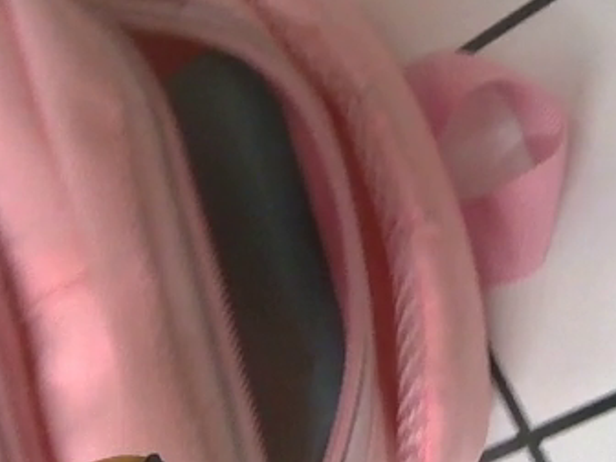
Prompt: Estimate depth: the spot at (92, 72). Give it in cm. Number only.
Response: 14.5

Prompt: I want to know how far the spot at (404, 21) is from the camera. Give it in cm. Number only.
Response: 20.8

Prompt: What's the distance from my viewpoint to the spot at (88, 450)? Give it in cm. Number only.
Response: 13.5

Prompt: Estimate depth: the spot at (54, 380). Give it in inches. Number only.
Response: 5.5

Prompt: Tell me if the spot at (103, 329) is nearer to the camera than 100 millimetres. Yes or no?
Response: no

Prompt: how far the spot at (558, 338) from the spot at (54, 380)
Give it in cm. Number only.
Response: 11.9

